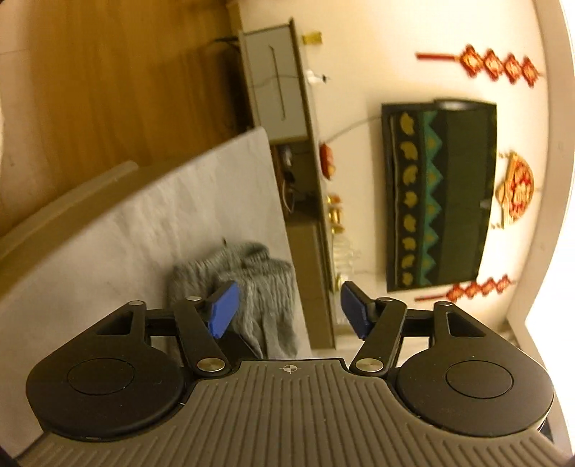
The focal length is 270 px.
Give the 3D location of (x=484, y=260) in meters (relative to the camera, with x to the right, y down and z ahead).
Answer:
(1.700, 0.284, 1.959)

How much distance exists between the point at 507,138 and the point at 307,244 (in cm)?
171.9

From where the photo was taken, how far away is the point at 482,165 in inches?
59.66

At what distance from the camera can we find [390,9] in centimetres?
122.3

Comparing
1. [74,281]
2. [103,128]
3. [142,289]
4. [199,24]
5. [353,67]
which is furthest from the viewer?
[353,67]

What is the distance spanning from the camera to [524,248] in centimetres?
186.0

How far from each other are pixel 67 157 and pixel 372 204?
1792 millimetres

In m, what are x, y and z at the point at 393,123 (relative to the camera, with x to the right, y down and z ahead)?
(0.615, -0.653, 1.497)

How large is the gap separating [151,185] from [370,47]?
174.7 cm

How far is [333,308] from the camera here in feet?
6.649

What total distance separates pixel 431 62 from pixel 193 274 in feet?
6.205

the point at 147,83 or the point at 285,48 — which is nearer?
the point at 147,83

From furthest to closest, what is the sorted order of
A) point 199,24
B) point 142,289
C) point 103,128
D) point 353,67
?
point 353,67, point 199,24, point 103,128, point 142,289

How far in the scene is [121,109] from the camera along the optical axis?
645 mm

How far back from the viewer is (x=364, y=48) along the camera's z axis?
139.0 centimetres

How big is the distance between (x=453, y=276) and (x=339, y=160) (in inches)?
53.95

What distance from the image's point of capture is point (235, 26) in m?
1.407

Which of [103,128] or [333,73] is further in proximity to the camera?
[333,73]

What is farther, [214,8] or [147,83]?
[214,8]

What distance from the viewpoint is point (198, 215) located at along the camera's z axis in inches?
9.46

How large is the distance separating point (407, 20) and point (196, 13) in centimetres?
128.9

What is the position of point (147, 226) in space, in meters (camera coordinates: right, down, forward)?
(-0.103, -0.001, 0.169)

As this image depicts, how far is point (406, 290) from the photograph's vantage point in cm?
207.1
